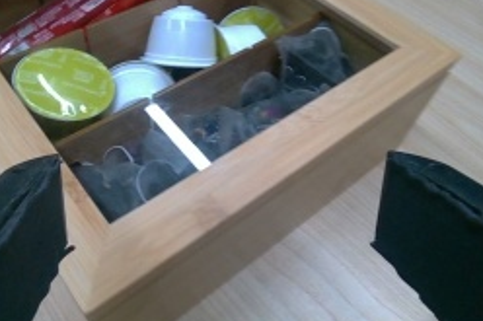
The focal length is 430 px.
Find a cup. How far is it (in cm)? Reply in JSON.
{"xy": [182, 30], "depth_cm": 25.3}
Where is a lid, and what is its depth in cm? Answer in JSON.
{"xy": [61, 80], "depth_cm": 22.6}
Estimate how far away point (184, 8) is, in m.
0.262
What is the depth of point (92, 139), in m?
0.204
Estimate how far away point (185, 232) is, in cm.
15.9
